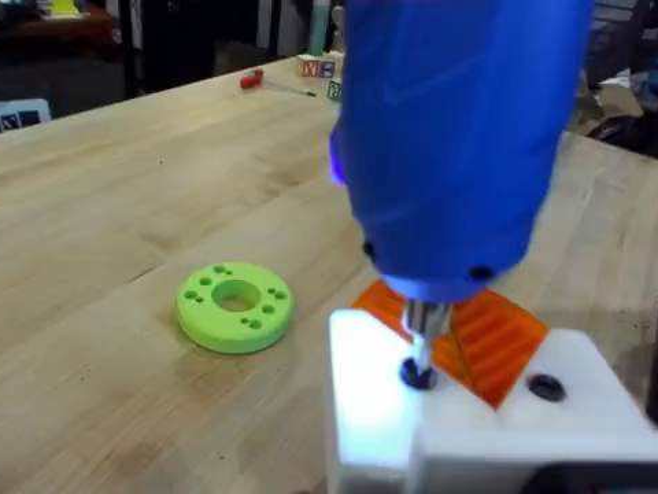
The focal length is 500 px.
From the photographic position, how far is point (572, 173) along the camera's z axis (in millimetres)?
734

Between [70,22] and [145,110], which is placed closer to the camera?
[145,110]

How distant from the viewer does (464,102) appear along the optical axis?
83 mm

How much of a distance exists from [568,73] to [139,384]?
317mm

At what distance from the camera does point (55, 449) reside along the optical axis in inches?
11.11

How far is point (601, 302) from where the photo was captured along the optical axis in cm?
48.7

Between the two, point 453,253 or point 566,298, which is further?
point 566,298

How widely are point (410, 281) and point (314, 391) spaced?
26.2 cm

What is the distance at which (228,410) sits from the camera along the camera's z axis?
322 millimetres

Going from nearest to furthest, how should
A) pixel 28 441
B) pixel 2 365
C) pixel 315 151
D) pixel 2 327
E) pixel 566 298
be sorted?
pixel 28 441 < pixel 2 365 < pixel 2 327 < pixel 566 298 < pixel 315 151

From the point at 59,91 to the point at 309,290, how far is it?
2.813 meters

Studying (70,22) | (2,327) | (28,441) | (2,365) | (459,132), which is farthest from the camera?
(70,22)

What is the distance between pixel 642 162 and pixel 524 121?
0.871 m

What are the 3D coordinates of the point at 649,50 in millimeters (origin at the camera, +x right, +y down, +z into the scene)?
(1033, -636, 1670)

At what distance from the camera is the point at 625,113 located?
149.3cm

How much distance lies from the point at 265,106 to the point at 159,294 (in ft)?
1.481

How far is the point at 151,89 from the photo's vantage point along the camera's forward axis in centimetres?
260.5

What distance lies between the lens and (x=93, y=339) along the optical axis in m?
0.351

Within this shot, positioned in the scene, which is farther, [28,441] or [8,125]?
[8,125]

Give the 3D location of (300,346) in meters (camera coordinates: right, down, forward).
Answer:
(-0.022, 0.076, 0.379)

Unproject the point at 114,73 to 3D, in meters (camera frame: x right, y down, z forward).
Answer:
(-1.310, -1.058, 2.999)

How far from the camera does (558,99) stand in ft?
0.281

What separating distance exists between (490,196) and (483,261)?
14 mm
